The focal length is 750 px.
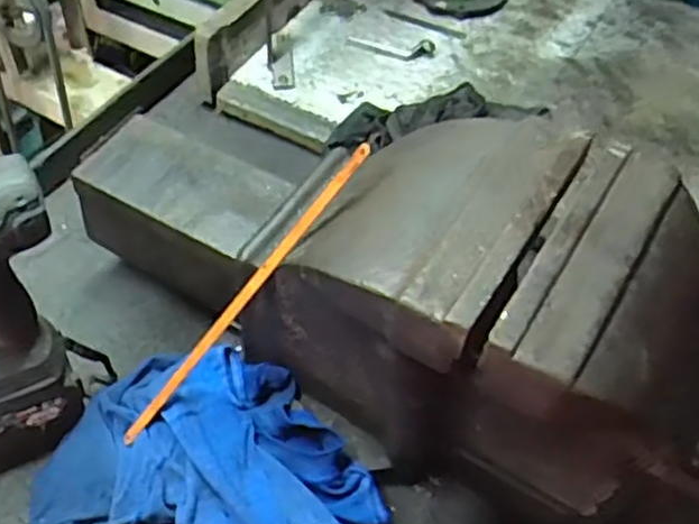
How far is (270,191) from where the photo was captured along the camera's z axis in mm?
662

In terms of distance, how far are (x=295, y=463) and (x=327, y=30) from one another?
2.102 feet

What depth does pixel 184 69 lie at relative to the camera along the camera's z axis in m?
0.943

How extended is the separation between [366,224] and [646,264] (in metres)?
0.172

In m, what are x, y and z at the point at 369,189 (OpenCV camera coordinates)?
(0.013, -0.053, 0.560)

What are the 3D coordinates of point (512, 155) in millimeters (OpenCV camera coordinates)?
(108, -72, 542)

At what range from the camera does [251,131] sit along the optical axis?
97.8cm

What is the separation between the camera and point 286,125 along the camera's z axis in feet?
3.067

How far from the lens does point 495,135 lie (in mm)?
559

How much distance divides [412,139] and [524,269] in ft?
0.522

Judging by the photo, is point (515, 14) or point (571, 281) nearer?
point (571, 281)

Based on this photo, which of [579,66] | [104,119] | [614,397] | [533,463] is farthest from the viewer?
[579,66]

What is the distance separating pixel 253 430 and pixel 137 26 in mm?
1058

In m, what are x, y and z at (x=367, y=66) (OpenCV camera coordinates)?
(0.019, -0.251, 1.001)

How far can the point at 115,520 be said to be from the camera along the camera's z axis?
0.570 m

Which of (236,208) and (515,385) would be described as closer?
(515,385)

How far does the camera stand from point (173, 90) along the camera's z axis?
94.9cm

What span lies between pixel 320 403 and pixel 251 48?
53.5 centimetres

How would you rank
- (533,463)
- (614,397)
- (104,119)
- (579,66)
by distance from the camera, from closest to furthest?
(614,397), (533,463), (104,119), (579,66)

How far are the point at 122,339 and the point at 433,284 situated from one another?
0.393m

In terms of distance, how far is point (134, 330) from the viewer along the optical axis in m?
0.742

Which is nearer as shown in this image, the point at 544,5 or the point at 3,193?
the point at 3,193

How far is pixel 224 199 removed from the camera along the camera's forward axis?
66.0cm
